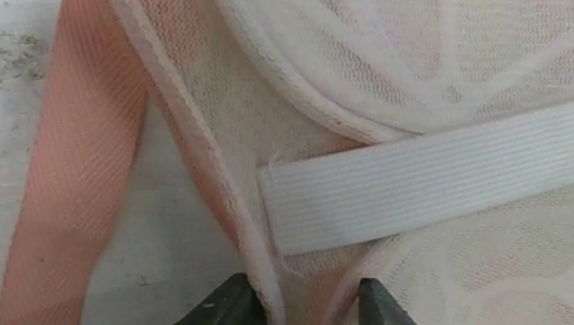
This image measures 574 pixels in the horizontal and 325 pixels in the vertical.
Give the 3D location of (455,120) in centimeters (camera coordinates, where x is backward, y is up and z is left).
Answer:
(-15.7, 1.1, -4.3)

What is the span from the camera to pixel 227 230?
14.8cm

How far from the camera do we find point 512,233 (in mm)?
170

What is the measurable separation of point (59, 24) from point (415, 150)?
84 millimetres

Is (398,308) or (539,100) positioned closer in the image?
(398,308)

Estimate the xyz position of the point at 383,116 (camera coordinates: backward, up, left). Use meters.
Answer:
(-0.150, 0.011, -0.024)

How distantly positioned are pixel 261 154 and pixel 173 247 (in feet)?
0.098

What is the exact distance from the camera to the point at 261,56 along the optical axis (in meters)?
0.138

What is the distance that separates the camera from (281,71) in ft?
0.459

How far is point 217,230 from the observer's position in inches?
5.82

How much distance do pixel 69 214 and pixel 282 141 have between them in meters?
0.050

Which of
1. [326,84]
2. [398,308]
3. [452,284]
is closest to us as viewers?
[398,308]

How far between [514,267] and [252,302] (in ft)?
0.290

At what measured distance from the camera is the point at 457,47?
0.156m

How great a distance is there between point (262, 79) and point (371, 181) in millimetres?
36

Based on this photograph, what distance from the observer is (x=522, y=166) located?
163 millimetres

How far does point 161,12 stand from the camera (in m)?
0.133

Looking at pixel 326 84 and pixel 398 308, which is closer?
pixel 398 308

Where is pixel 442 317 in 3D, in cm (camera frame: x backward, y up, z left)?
(-17.0, -4.4, -4.4)

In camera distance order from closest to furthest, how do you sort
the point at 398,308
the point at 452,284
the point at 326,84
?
the point at 398,308
the point at 326,84
the point at 452,284

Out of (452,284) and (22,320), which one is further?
(452,284)

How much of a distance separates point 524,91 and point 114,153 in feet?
0.345

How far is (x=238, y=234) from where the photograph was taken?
146 millimetres
